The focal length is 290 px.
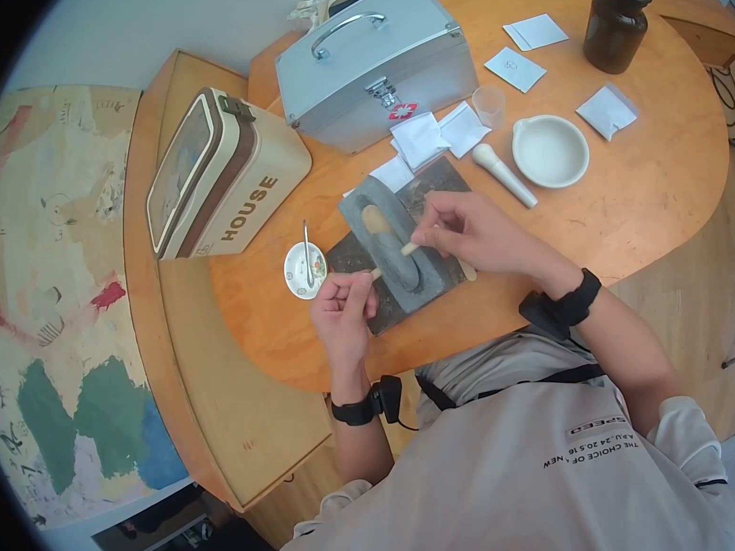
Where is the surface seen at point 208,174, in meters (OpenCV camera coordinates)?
(-0.225, -0.138, 0.344)

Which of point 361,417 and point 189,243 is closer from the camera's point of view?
point 361,417

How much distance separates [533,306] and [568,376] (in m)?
0.16

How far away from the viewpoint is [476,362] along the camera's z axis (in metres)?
0.43

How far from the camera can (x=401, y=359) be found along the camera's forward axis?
453 millimetres

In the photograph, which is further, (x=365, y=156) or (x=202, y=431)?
(x=202, y=431)

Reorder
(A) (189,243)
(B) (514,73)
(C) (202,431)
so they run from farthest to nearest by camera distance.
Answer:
(C) (202,431)
(A) (189,243)
(B) (514,73)

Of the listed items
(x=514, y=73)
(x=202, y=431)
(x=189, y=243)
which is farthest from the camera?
(x=202, y=431)

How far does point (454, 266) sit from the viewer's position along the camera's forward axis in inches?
13.89

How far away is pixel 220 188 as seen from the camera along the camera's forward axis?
384 mm

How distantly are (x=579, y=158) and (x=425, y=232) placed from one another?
0.717 feet

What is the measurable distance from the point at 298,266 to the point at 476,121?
375mm

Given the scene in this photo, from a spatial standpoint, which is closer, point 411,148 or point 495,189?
point 495,189

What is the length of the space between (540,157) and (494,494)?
36.4 cm

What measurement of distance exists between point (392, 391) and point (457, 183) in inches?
11.30

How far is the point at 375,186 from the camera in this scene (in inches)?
13.50

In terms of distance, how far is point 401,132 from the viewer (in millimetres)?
394

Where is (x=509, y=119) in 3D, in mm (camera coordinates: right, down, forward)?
(190, -221, 328)

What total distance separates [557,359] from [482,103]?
39.1 centimetres

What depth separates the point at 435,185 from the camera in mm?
355

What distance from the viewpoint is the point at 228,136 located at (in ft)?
1.06

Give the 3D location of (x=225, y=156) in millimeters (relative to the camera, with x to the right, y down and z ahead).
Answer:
(-196, -158, 336)

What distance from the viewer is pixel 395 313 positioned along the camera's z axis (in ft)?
1.32
